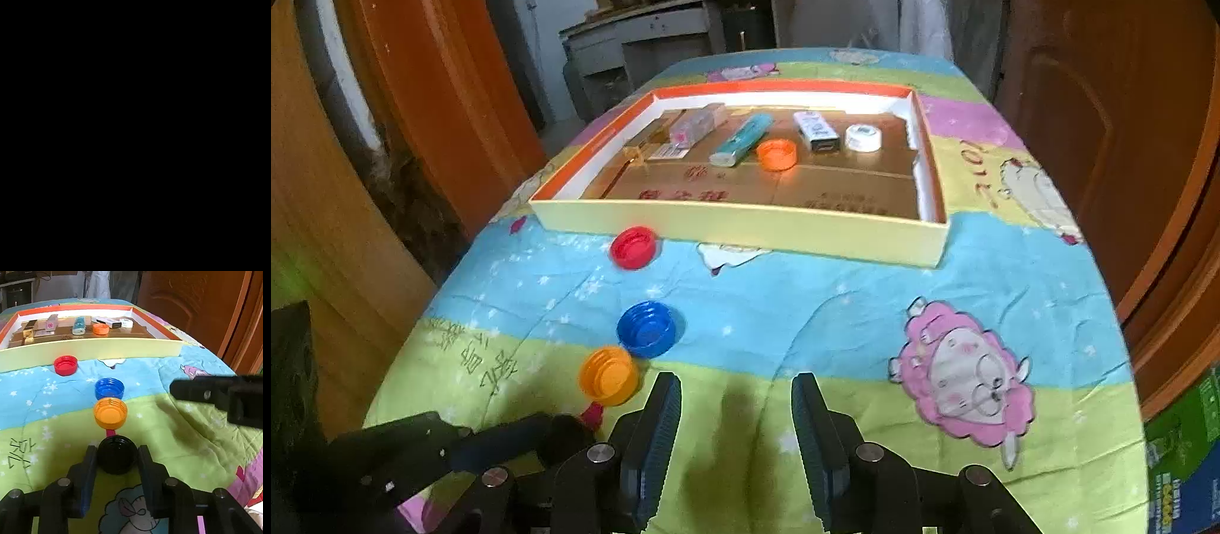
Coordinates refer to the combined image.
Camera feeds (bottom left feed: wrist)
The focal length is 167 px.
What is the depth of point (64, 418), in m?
0.149
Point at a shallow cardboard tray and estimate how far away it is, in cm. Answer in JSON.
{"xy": [82, 350], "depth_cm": 20.6}
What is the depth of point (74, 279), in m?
1.577
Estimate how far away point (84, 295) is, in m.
1.735
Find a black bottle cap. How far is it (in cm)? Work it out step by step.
Location: (117, 454)
Endpoints: (115, 474), (118, 434)
Apparent size = √((118 - 115)² + (474 - 434)²) = 40 px
Actual size ≈ 3.0 cm
Depth = focal length × actual size / apparent size = 167 × 3.0 / 40 = 12.5 cm
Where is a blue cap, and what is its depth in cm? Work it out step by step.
Location: (109, 388)
Endpoints: (94, 389), (124, 388)
Apparent size = √((124 - 94)² + (389 - 388)²) = 30 px
Actual size ≈ 3.1 cm
Depth = focal length × actual size / apparent size = 167 × 3.1 / 30 = 17.3 cm
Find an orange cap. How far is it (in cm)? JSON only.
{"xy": [110, 413], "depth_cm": 14.8}
